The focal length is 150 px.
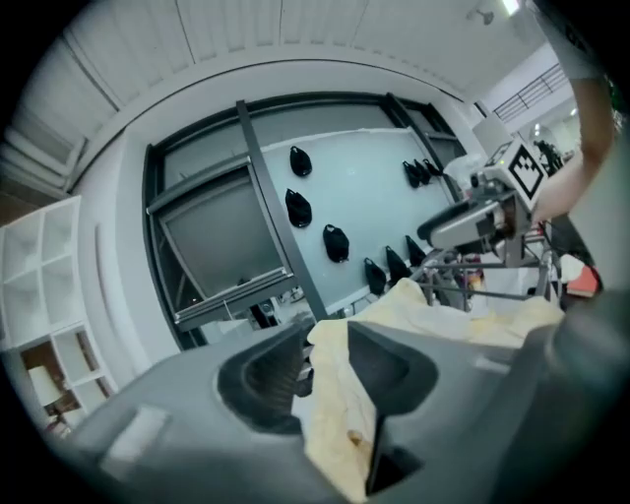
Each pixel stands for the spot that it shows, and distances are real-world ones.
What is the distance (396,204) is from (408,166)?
42.2 centimetres

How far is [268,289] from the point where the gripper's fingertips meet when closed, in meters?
0.736

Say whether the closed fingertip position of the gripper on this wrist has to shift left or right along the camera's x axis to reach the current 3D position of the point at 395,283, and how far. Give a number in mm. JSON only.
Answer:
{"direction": "right", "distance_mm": 502}

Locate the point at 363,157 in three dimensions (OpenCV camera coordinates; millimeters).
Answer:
(332, -746, 1080)

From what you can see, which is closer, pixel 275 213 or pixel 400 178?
pixel 275 213

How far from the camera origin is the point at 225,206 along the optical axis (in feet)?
2.924

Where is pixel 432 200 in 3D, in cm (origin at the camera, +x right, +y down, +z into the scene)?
(102.7, -45.0, 117.3)

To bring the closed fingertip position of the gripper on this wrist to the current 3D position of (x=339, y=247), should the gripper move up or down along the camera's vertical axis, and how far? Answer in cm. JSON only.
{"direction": "up", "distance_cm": 5.7}

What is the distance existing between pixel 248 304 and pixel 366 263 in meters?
0.751

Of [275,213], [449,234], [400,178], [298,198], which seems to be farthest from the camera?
[400,178]

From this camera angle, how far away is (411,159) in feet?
3.918

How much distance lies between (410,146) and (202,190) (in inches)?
74.61

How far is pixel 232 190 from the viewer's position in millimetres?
890

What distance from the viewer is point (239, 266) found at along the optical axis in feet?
3.176

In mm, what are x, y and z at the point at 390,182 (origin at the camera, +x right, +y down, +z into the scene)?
(549, -536, 1095)

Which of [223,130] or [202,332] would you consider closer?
[202,332]

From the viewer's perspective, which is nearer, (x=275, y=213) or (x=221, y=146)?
(x=275, y=213)

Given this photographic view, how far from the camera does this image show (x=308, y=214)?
0.899 m

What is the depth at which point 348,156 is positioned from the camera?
1.054 m

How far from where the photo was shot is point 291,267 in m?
0.773

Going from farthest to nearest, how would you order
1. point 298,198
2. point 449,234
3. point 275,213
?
point 298,198
point 275,213
point 449,234

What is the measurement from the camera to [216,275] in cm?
94.5

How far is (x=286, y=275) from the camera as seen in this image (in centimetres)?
78.2

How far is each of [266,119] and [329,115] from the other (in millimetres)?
587

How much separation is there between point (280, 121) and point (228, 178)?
0.721 metres

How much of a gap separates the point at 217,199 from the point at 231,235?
0.915 feet

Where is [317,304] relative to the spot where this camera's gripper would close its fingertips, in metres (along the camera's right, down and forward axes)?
(-0.038, 0.253, 0.662)
